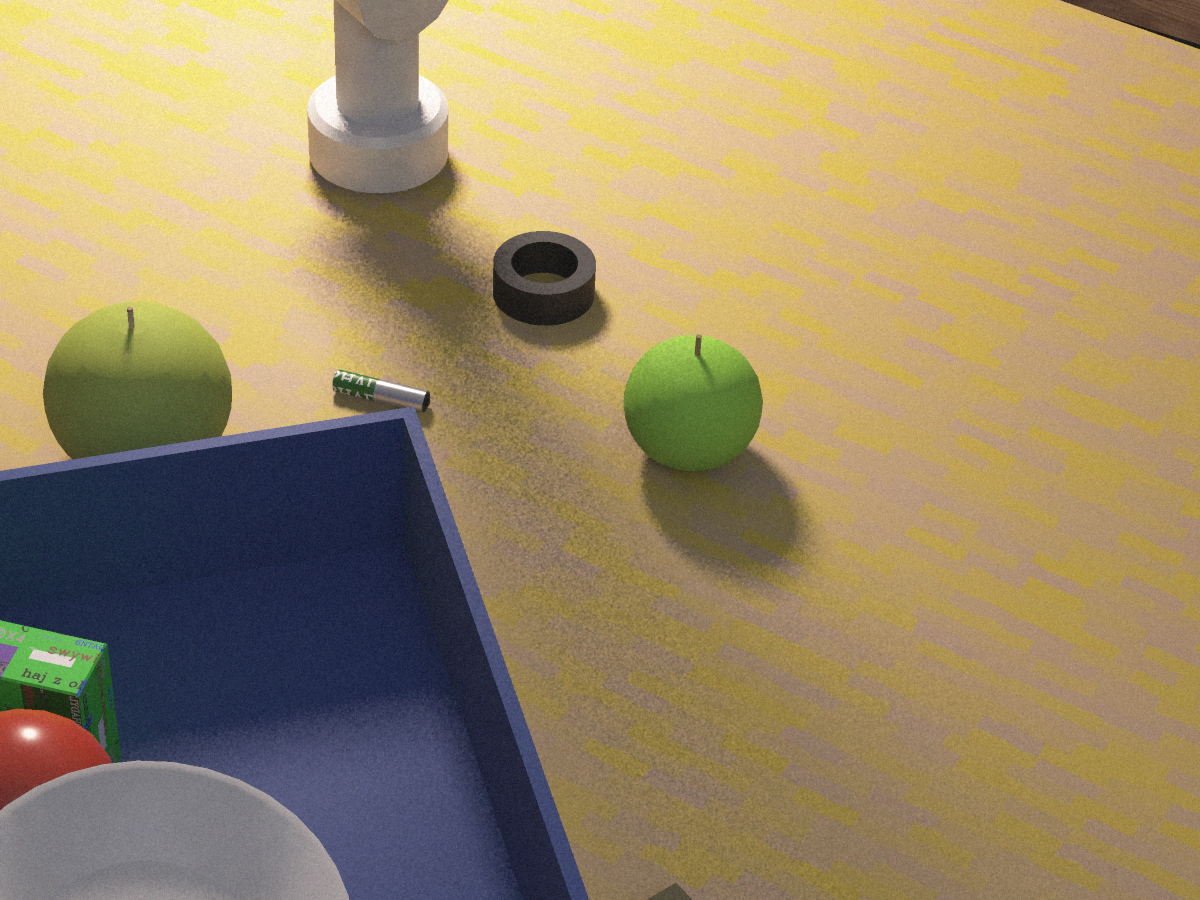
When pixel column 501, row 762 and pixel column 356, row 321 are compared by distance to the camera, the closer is pixel column 501, row 762.
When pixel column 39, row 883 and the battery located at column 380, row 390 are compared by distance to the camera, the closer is pixel column 39, row 883.
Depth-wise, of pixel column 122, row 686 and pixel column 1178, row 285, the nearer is pixel column 122, row 686.
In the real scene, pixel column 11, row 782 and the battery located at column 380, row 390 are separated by thirty-three centimetres, point to point.
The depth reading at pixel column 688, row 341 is one hundred sixteen centimetres.
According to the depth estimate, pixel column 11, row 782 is ninety-two centimetres from the camera.
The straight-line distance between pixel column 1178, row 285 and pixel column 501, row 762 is forty-eight centimetres.
